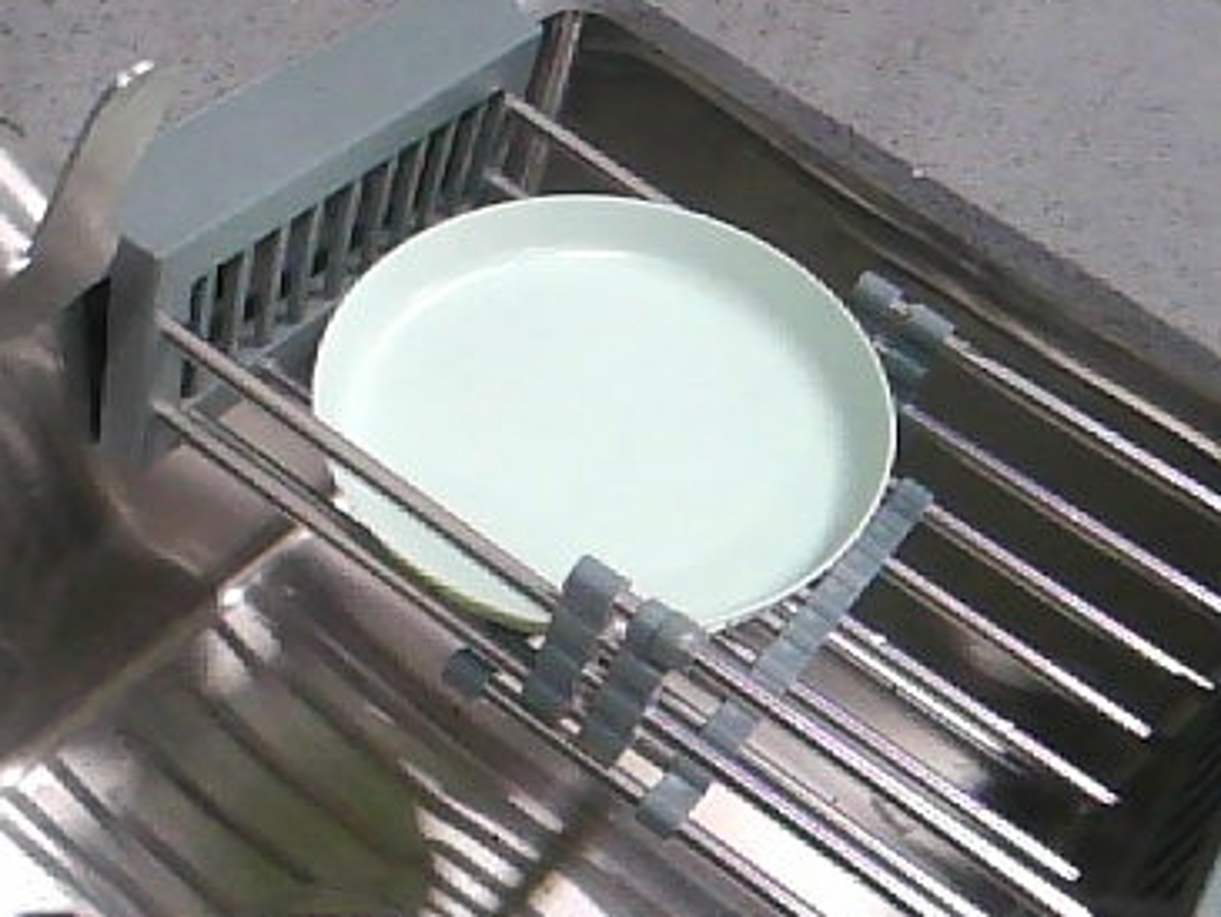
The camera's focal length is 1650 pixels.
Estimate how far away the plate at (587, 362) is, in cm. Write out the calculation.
True size ≈ 17.7 cm
Endpoints: (412, 241), (847, 541)
Size in the image = √((847 − 412)² + (541 − 241)²) = 528 px
Depth = focal length × true size ÷ size in the image = 1650 × 17.7 ÷ 528 = 55.3 cm
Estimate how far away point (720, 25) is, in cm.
61.9
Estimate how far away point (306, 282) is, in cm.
53.8
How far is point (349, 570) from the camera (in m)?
0.631
